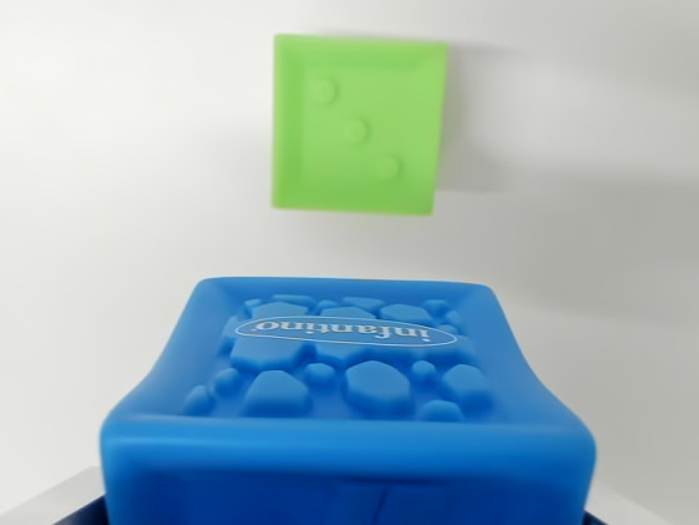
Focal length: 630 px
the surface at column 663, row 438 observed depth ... 28.8 centimetres
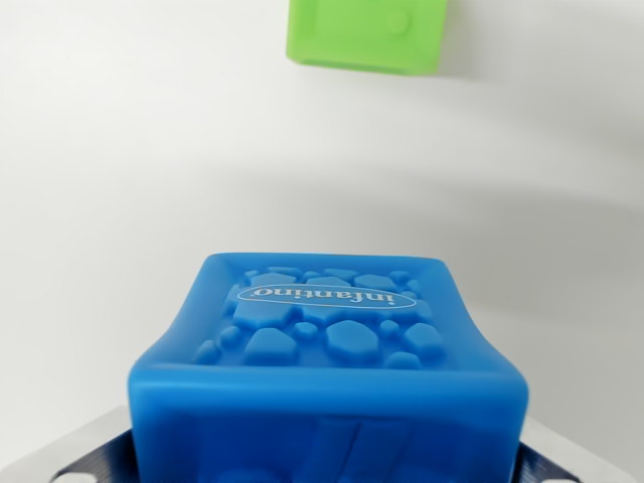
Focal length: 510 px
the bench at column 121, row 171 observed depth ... 24.3 centimetres
